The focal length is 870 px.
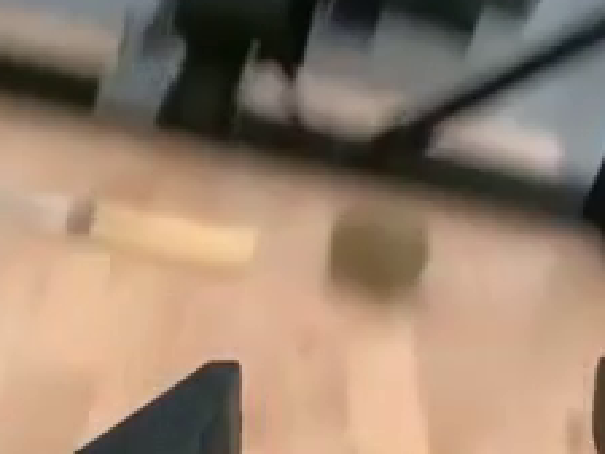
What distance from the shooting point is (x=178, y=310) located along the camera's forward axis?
54.9 cm

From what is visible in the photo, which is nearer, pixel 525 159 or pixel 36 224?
pixel 36 224

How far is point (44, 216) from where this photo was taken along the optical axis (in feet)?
1.96

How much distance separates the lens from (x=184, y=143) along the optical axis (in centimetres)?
72.7

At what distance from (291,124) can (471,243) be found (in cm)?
18.8

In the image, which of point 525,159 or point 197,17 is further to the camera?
point 525,159

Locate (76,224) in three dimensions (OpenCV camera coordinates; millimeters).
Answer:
(-153, -2, 597)

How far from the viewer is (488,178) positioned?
78.8 centimetres

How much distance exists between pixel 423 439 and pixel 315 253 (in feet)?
0.59

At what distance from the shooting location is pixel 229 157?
2.392 feet

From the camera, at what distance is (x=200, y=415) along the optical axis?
0.09 m

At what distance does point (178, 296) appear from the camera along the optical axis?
56.0cm

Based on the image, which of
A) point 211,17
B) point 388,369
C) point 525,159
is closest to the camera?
point 388,369

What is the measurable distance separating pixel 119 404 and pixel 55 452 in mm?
47

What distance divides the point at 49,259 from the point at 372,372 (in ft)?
0.71

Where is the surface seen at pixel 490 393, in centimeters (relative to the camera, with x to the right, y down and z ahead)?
(12.1, 10.7, 55.3)

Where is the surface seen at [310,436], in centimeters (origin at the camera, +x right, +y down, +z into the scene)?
(0.5, 11.7, 48.5)

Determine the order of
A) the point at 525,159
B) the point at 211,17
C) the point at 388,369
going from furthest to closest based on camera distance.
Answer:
the point at 525,159 > the point at 211,17 > the point at 388,369

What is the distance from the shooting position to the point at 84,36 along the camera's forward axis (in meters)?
0.83

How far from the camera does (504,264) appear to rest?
27.30 inches

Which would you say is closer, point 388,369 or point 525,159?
point 388,369

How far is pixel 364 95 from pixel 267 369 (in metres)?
0.43

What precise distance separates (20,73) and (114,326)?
1.008 feet
